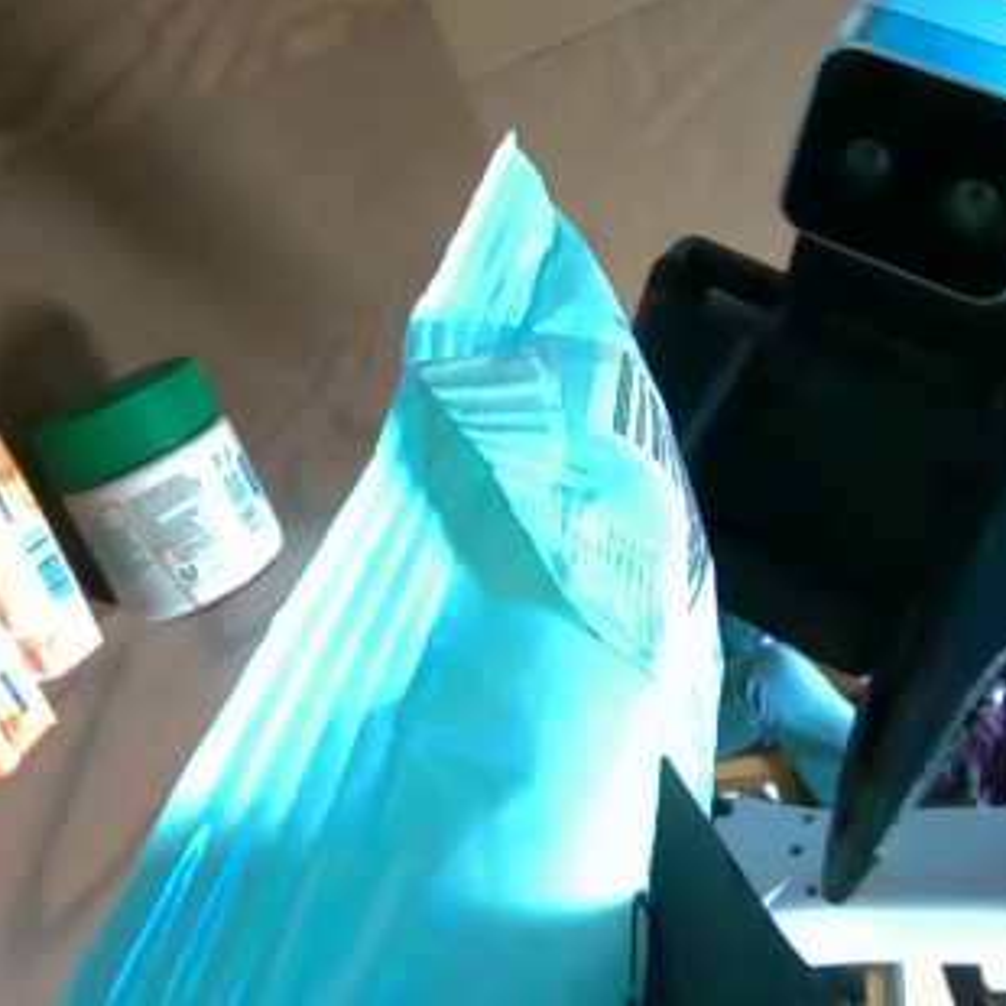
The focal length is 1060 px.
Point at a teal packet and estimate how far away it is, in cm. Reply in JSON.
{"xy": [397, 764], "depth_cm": 6.8}
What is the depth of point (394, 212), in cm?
72.6
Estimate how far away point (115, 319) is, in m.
0.451
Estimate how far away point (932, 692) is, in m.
0.158
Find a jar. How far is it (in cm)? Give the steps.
Location: (144, 459)
Edge pixels: (107, 386), (213, 598)
Size in the image = sqrt((213 - 107)^2 + (598 - 386)^2) = 237 px
Actual size ≈ 8.6 cm
Depth = focal length * actual size / size in the image = 1060 * 8.6 / 237 = 38.5 cm
